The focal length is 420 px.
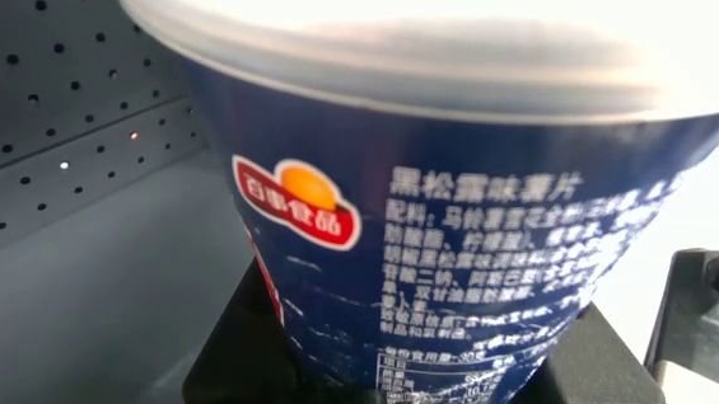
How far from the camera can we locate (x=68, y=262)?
261 mm

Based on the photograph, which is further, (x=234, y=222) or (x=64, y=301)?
(x=234, y=222)

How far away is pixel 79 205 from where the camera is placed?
298 millimetres

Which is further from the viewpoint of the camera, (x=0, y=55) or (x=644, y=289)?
(x=644, y=289)

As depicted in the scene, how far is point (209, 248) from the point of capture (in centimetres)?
28.9

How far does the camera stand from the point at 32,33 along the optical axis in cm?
23.3

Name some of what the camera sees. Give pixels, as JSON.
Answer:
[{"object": "can", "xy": [467, 233]}]

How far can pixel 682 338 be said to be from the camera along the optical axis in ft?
1.429

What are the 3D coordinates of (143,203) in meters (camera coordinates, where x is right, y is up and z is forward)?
(-0.162, -0.002, 0.311)

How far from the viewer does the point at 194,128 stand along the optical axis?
35.3 cm

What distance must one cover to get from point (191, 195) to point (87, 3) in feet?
0.461

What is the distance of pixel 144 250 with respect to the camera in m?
0.278

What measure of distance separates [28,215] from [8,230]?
14 millimetres

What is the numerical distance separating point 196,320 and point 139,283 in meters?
0.046

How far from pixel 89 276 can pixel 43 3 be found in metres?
0.158

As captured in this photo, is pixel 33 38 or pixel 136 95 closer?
pixel 33 38

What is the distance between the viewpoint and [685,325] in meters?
0.447

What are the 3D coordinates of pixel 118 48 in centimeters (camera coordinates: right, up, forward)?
(-15.7, 10.0, 27.4)
